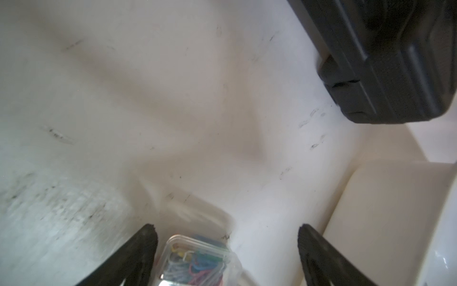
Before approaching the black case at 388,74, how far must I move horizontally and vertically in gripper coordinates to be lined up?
It's 10.7 cm right and 7.8 cm up.
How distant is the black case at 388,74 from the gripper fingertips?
I estimate 14.2 cm.
